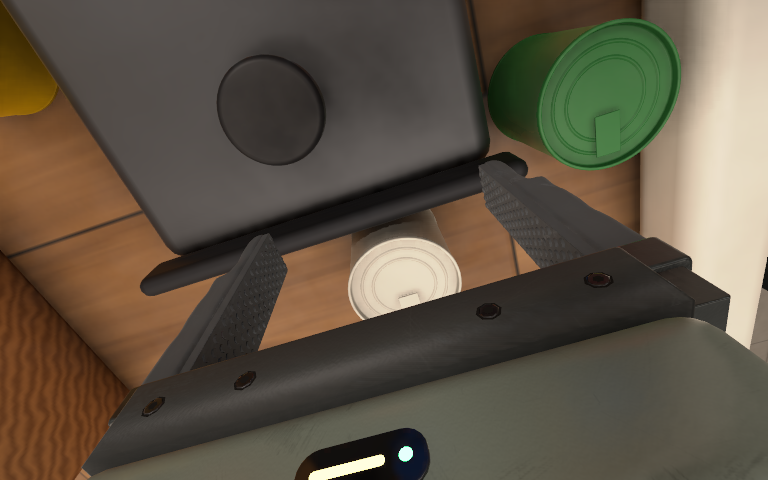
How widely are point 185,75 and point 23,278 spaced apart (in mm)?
260

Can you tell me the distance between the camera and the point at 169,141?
0.234m

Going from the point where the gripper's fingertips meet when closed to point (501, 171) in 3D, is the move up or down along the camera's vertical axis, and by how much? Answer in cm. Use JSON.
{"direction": "up", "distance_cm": 2.0}

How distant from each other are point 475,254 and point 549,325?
0.926 feet

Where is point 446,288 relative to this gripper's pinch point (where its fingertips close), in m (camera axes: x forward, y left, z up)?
(0.061, -0.046, -0.044)

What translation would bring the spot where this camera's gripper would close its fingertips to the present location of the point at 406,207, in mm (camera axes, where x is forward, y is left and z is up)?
(46, -18, 11)

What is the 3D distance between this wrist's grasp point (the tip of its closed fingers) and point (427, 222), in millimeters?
85

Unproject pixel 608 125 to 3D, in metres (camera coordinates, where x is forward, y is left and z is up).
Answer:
(0.202, -0.128, 0.065)

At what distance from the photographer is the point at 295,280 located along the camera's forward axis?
1.109 ft

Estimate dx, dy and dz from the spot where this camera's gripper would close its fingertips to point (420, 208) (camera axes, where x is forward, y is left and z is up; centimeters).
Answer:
(4.8, -2.7, 1.0)

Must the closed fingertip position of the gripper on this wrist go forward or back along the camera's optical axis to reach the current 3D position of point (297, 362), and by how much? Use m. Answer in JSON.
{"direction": "back", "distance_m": 0.114}

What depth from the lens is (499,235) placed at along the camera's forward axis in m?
0.329

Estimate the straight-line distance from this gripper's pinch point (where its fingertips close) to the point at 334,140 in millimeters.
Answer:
84

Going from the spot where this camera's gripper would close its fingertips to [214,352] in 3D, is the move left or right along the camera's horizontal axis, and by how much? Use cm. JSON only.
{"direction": "left", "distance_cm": 5.0}

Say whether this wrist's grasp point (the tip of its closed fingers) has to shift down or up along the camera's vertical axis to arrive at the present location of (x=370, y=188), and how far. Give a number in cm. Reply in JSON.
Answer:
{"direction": "up", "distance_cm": 2.7}

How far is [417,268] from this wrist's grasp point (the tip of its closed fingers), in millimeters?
67

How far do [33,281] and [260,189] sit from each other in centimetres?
25.3

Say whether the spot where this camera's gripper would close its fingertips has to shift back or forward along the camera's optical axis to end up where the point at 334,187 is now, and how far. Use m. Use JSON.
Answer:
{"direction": "forward", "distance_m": 0.068}

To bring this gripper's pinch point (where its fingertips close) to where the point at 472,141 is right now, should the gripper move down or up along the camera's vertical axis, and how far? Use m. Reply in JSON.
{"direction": "up", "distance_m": 0.058}

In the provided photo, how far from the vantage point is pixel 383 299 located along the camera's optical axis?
0.249 metres
